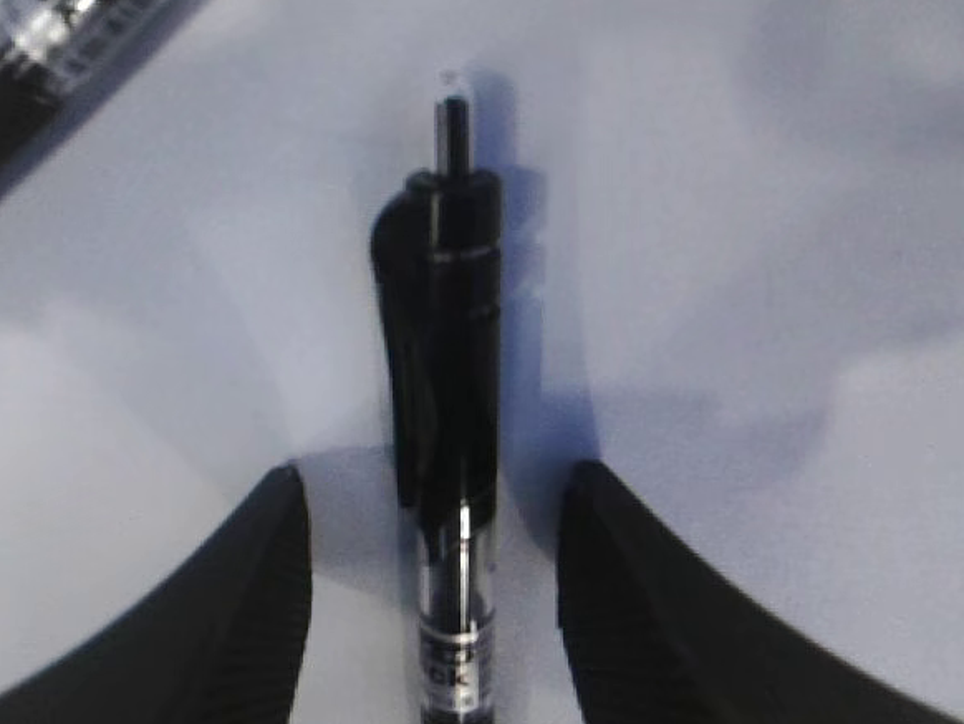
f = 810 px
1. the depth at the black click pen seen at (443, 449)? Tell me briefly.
Looks like 10.5 centimeters.
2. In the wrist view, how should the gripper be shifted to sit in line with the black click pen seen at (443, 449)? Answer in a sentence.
Move 0.2 centimeters to the right and 1.4 centimeters up to align with the black click pen seen at (443, 449).
